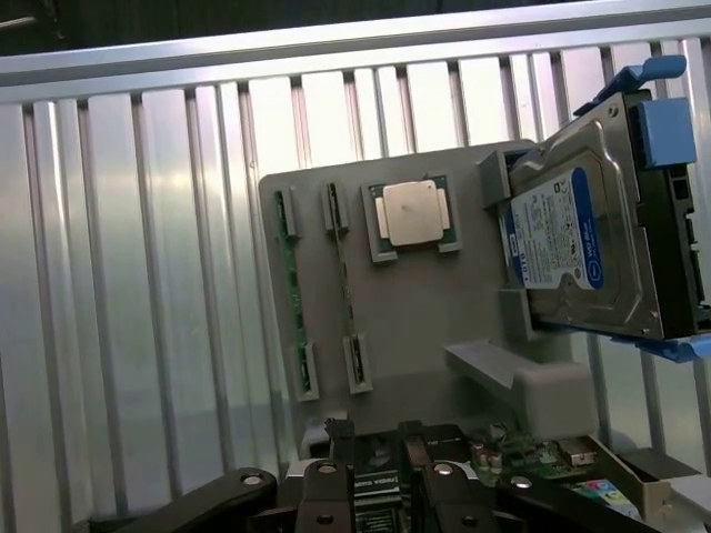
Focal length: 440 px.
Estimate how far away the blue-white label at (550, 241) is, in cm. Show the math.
Actual size ≈ 5.7 cm
Opposite edges: (541, 185), (558, 286)
Size in pixels = sqrt((558 - 541)^2 + (286 - 185)^2) = 102 px
Distance from the camera = focal length * actual size / size in pixels = 440 * 5.7 / 102 = 24.6 cm
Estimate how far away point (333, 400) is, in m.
0.310
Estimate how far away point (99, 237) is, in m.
0.318
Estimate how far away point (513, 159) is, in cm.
29.0
